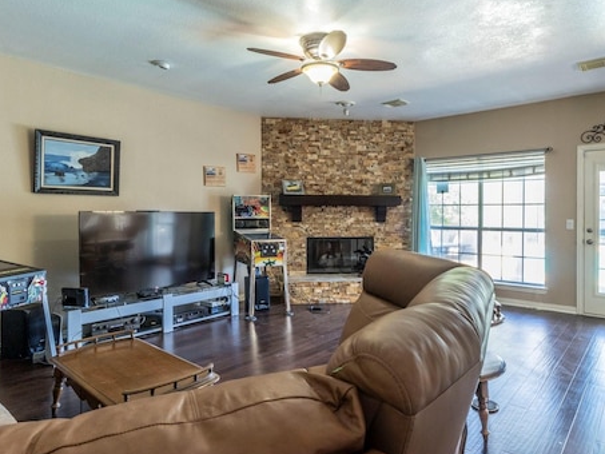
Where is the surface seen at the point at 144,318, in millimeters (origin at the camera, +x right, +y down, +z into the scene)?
(-1574, 929, 4325)

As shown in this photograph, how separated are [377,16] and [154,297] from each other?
3379 millimetres

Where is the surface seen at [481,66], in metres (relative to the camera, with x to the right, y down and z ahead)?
(1.64, -1.47, 3.50)

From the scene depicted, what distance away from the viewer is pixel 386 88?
428cm

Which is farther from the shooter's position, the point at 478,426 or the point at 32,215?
the point at 32,215

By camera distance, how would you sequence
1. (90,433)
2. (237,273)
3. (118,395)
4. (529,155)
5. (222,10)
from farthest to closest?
(237,273) → (529,155) → (222,10) → (118,395) → (90,433)

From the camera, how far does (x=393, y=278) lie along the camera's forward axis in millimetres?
1885

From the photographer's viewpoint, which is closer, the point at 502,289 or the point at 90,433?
the point at 90,433

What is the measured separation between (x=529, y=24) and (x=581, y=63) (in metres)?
1.08

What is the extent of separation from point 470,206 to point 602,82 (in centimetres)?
214

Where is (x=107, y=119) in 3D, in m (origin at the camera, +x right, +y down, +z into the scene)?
(-1.97, -1.10, 4.40)

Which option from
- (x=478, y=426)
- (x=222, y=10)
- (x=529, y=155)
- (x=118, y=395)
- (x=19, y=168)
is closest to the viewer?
(x=118, y=395)

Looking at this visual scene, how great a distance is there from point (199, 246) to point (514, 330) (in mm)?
3522

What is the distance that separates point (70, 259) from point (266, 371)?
2.41 metres

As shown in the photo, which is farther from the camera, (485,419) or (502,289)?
(502,289)

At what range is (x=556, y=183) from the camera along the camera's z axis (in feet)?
14.7

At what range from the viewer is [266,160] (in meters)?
5.74

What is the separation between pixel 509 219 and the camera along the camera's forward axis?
16.6 feet

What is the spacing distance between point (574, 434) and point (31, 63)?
5020 millimetres

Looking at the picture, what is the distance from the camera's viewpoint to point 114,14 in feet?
9.55

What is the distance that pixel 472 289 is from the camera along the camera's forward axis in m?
1.21

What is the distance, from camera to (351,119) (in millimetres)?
5694

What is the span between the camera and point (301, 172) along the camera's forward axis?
18.8 ft
